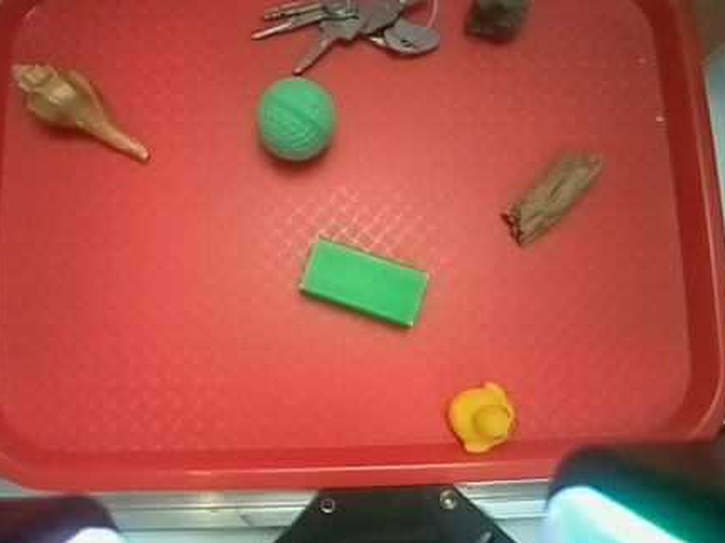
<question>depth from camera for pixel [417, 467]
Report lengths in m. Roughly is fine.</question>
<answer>Roughly 0.27 m.</answer>
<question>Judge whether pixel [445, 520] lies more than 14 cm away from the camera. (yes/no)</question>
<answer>Yes.</answer>
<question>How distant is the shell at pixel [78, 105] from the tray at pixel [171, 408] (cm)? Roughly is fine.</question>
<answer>It comes to 16 cm.</answer>
